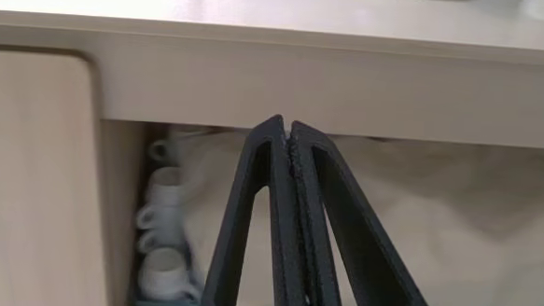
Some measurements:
- From where this photo was taken, how far away is the point at (8, 35) (millimeters)? Leave out the unit.
= 526
- Looking at this photo, what's the depth of the point at (225, 7) (millimeters)? Leave out the unit.
= 563
- I'd like the distance from the camera to the point at (480, 236). Answer in millimeters. Leave out the unit.
= 815
- How much deeper does the point at (40, 272) sit in the image than the point at (29, 113) (millimeters)? Leave out the unit.
= 111
- Give the depth of the point at (461, 155) relative to the camera. Answer in millimeters. Leave out the unit.
= 886
- Estimate the real-world distance between the point at (480, 236) and the point at (8, 35). Answer in millimeters. Leave out the unit.
= 618
